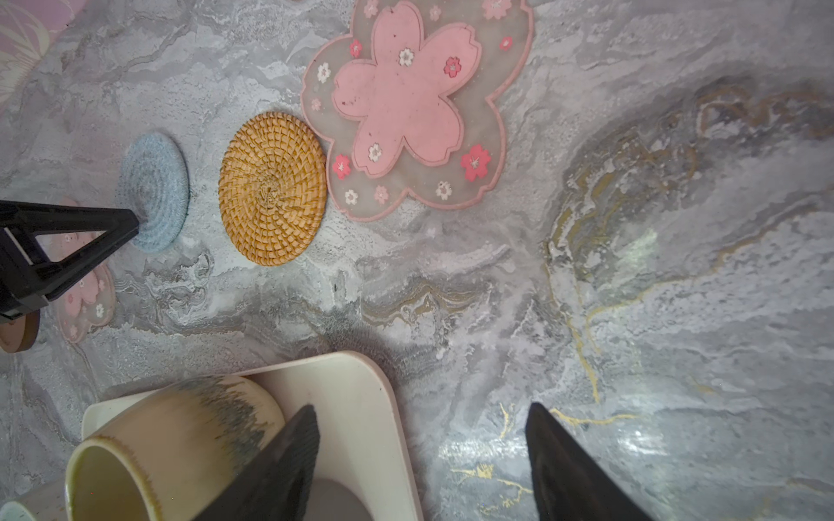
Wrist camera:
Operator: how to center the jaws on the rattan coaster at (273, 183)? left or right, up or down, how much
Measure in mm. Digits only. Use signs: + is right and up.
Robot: [-106, +33]
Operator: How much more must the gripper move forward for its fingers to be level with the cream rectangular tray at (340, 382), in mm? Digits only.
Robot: 81
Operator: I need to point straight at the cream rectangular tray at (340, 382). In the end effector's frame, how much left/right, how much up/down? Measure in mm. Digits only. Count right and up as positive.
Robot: [-52, -77]
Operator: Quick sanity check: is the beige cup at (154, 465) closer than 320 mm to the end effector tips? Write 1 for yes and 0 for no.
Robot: 1
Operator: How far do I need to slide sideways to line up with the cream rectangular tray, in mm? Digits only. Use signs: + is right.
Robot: -52
